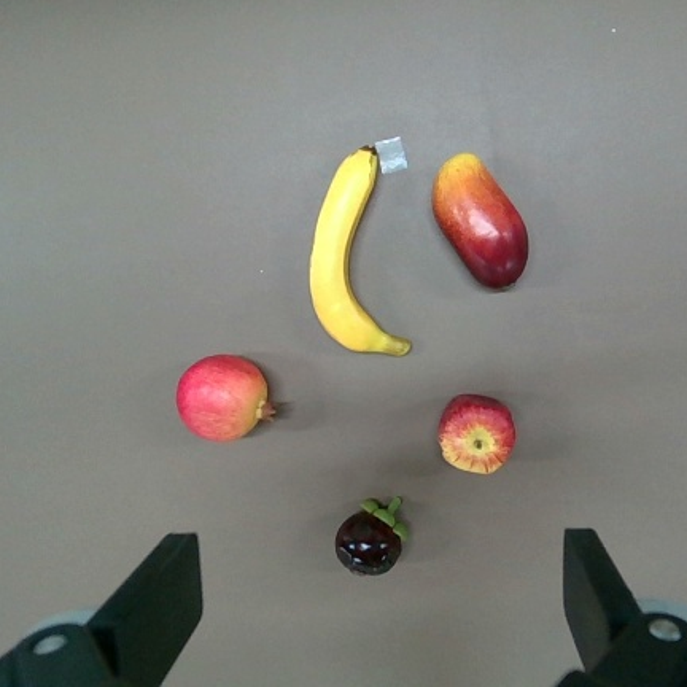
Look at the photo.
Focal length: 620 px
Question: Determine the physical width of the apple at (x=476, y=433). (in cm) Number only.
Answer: 6.7

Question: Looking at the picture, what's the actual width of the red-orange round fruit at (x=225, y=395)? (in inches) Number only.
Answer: 3.1

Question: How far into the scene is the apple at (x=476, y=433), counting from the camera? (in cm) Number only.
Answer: 52.5

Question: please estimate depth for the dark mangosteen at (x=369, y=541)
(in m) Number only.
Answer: 0.552

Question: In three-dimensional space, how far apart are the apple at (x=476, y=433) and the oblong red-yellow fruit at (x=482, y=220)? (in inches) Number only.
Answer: 7.1

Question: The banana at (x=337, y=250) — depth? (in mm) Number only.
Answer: 542

